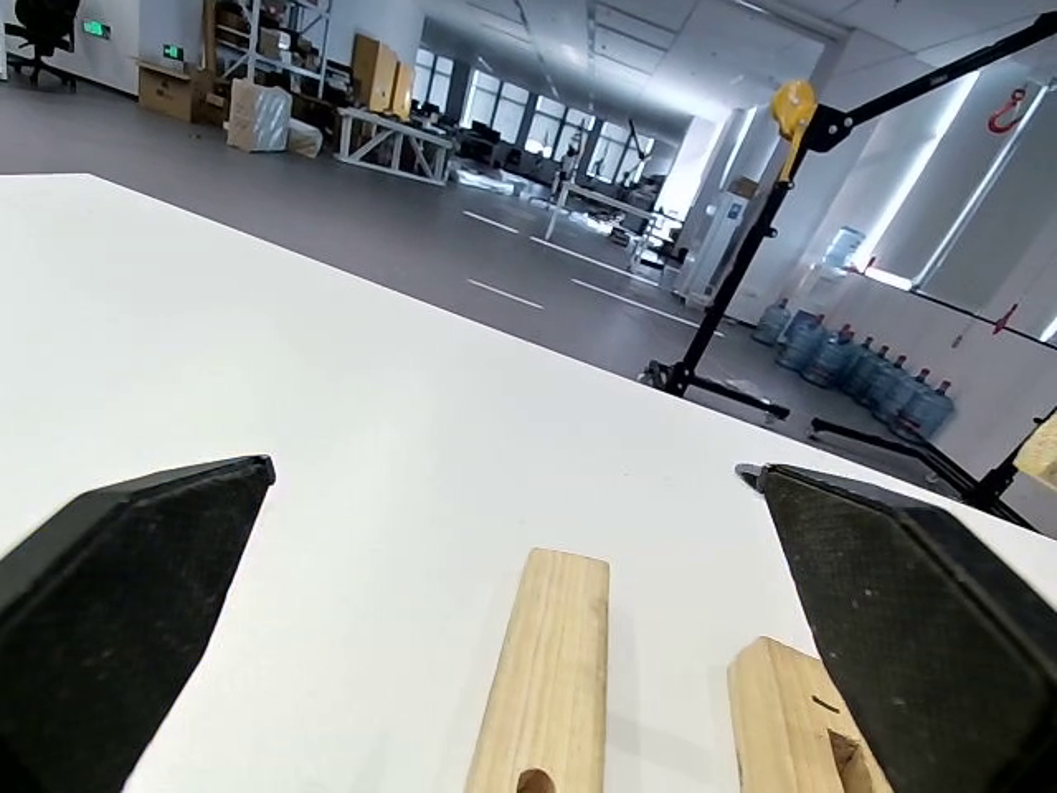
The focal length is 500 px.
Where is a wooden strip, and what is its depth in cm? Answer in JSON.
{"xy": [540, 742], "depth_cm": 14.2}
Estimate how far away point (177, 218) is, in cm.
47.5
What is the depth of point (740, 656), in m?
0.21
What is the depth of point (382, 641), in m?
0.18
